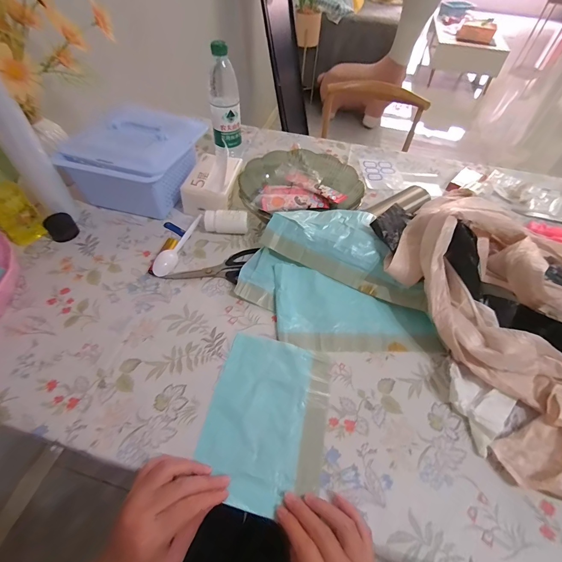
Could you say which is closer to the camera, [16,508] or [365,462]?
[365,462]

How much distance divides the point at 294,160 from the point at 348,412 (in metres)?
0.525

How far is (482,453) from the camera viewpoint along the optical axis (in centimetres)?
36.6

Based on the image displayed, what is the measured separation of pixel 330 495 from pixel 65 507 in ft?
3.315

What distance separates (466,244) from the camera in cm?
41.9

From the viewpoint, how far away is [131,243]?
56.3 cm

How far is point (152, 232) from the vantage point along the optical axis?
577 mm

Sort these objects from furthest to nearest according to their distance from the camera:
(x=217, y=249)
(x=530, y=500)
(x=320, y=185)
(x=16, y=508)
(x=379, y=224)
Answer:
1. (x=16, y=508)
2. (x=320, y=185)
3. (x=217, y=249)
4. (x=379, y=224)
5. (x=530, y=500)

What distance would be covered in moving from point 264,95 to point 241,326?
1.952 m

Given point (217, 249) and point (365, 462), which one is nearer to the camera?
point (365, 462)

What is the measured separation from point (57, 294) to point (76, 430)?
0.731 feet

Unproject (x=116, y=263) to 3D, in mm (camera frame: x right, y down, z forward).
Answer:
(-282, -30, 527)

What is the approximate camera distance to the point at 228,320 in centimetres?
46.9

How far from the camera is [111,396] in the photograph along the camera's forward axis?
39.2cm

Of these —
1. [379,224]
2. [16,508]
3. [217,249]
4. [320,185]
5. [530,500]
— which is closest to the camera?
[530,500]

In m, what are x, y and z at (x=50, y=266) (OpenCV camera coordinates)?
(-0.391, -0.025, 0.520)

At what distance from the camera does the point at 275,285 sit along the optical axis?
0.493 metres

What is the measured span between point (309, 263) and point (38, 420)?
415 mm

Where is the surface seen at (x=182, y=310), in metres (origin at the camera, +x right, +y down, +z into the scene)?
(-0.152, 0.045, 0.475)

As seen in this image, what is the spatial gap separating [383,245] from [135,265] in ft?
1.372

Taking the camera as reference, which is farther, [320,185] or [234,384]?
[320,185]

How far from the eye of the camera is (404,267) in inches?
17.94

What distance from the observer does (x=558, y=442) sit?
0.361 m
